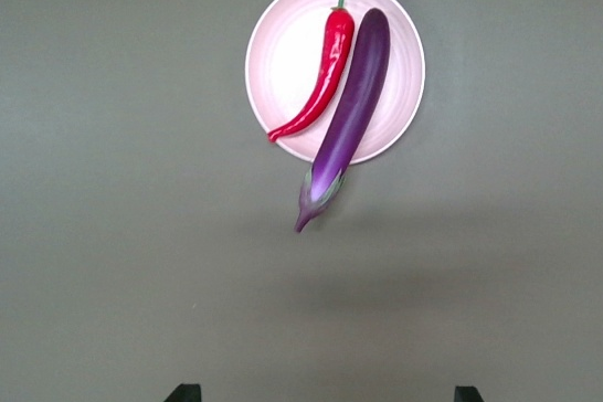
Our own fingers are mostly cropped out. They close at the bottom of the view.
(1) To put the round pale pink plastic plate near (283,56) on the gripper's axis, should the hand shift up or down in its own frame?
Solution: Move the gripper up.
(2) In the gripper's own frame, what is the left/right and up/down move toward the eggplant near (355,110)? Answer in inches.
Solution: To center the eggplant near (355,110) on the tool axis, the gripper moves 0.3 inches to the right and 6.4 inches up.
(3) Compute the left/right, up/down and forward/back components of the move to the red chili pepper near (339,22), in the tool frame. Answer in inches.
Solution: Move 0.3 inches to the left, 10.1 inches up and 12.2 inches forward.
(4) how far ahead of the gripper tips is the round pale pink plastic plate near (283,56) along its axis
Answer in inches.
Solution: Approximately 13.5 inches.
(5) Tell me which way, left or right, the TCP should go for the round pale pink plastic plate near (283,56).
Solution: The round pale pink plastic plate near (283,56)? left.
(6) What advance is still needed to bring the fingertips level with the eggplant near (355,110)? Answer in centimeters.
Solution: 29.2 centimeters or so.
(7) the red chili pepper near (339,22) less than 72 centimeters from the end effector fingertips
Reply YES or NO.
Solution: YES
